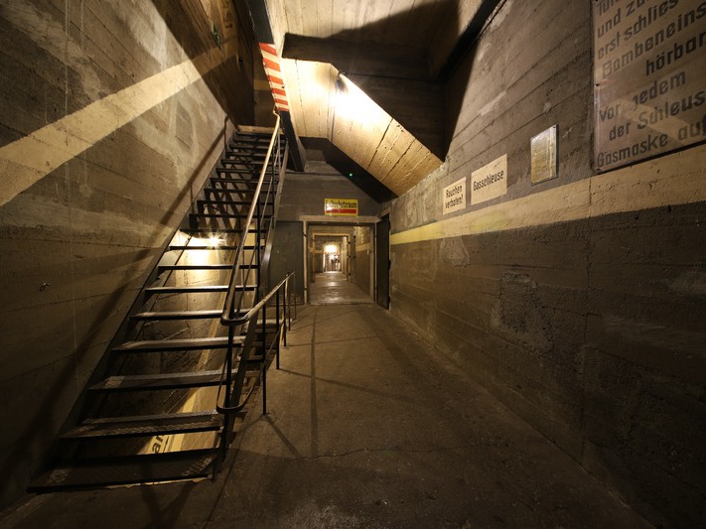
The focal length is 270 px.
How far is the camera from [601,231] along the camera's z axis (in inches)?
65.4

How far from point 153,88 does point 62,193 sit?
70.0 inches

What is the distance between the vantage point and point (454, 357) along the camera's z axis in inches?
137

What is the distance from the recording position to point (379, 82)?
3718 millimetres

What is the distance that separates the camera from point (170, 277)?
347cm

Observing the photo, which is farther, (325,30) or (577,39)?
(325,30)

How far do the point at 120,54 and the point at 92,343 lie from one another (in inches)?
105

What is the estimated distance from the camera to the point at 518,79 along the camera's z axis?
2.38m

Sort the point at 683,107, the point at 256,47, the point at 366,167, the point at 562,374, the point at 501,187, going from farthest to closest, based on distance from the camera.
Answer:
1. the point at 256,47
2. the point at 366,167
3. the point at 501,187
4. the point at 562,374
5. the point at 683,107

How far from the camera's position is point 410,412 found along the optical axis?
2.48 m

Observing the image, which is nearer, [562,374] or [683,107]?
[683,107]

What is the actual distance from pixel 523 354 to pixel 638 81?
2.04 meters

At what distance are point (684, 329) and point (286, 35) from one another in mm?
4925

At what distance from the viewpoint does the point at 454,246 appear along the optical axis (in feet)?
11.3

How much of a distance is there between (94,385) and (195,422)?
37.2 inches

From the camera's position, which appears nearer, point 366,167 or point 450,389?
point 450,389

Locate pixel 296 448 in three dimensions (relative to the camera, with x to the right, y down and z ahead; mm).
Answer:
(-425, 1415, 2070)

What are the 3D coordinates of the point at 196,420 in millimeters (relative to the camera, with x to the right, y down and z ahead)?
(-1258, 1262, 2210)

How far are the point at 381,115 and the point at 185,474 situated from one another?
4460 millimetres

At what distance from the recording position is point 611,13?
158 centimetres

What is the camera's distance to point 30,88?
1830mm

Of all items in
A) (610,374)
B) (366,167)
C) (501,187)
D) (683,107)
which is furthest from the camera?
(366,167)

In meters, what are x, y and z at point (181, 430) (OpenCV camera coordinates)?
(-1.30, 1.26, 2.09)
